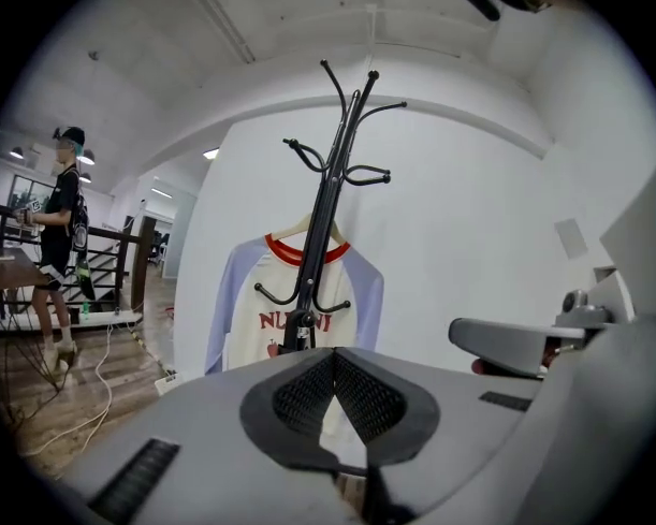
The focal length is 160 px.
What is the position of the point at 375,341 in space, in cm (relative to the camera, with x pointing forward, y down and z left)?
(44.9, 24.1, -14.2)

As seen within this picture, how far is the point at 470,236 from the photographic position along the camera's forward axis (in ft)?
1.806

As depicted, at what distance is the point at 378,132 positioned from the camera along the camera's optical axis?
0.697 m

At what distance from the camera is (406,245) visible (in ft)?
2.016

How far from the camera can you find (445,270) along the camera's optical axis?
566mm

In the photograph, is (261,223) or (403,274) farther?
(261,223)

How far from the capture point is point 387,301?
607 mm

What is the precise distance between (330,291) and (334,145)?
0.391 meters

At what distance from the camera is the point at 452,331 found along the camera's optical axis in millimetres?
111

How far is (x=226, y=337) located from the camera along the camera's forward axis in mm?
398

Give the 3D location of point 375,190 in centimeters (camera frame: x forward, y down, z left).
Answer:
(66.9, -32.1, -20.8)

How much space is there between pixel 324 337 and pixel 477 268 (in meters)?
0.666

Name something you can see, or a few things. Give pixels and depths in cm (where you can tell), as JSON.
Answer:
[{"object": "umbrella", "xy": [302, 329], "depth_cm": 35.1}, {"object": "person", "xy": [66, 237]}]

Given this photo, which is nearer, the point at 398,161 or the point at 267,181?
the point at 398,161

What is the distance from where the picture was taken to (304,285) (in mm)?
358

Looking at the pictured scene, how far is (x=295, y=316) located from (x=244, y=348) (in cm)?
22.0

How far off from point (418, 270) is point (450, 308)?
0.209 m

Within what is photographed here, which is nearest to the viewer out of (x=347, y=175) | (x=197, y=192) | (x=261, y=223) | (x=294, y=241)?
(x=347, y=175)
